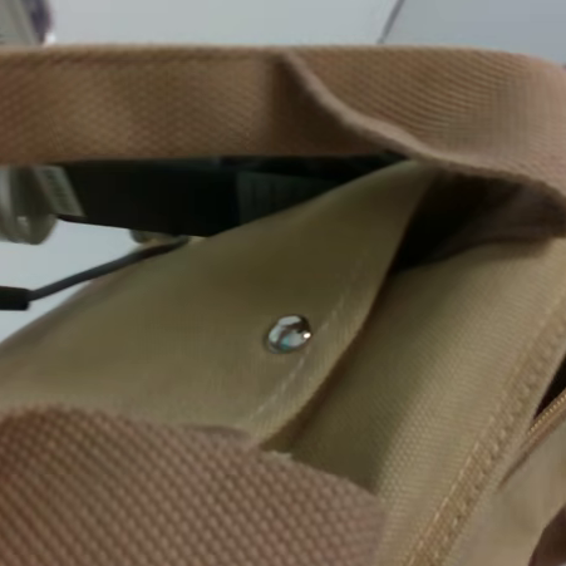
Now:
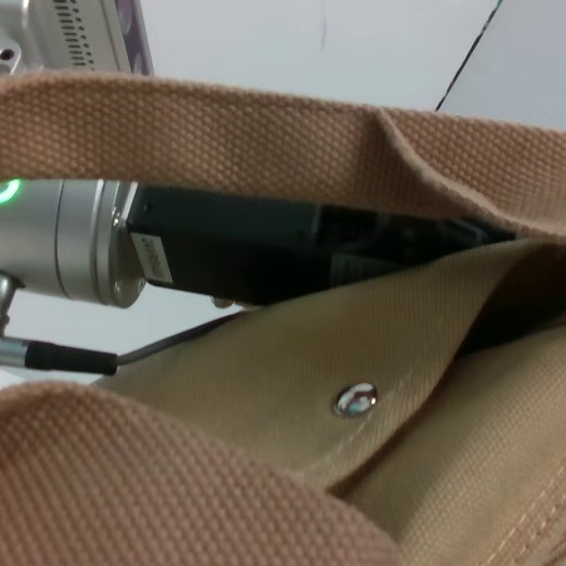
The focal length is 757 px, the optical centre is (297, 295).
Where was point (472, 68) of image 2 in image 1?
[410, 11]
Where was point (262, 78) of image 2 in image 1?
[197, 29]
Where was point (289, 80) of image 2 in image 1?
[224, 31]
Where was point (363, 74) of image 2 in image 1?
[300, 22]
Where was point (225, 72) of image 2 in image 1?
[157, 24]
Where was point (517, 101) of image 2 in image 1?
[455, 42]
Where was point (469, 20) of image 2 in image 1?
out of view
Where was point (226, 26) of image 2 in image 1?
out of view
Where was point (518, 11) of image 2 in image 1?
out of view
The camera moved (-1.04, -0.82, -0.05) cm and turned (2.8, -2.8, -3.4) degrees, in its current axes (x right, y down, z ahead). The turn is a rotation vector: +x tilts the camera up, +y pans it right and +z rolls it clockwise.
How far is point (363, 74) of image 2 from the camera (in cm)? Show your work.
In image 1: (300, 22)
Lens distortion: small
Without the rotation = (300, 22) rotated by (-2.8, 2.8, 3.4) degrees = (352, 64)
Shift in x = 352 − 363 = -11 px
Pixels from centre = 352 − 297 = 55 px
Depth = (focal length × move right − pixels from centre × move ahead) / shift = (757 × (-1.04) − 55 × (-0.05)) / (-11) = (-787.28 − (-2.75)) / (-11) = -784.53 / (-11) = 71.3 cm
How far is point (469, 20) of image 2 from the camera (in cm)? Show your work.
In image 1: out of view, so can't triangulate
Estimated depth ≈ 75.5 cm
